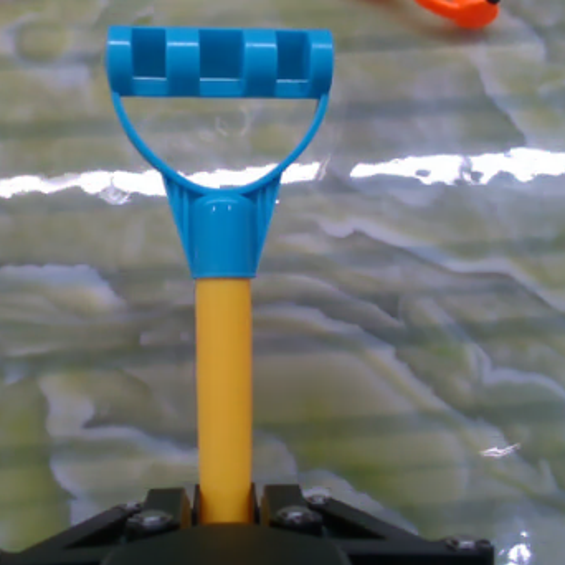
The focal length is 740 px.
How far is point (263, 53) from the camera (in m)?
0.164
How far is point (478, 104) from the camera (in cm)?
38.7
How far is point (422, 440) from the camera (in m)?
0.333
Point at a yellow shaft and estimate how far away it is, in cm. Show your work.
Location: (223, 294)
Edges: (199, 401), (251, 401)
Span in the image = 251 - 199 = 52 px
Actual span ~ 1.1 cm
Depth = focal length * actual span / span in the image = 740 * 1.1 / 52 = 15.7 cm
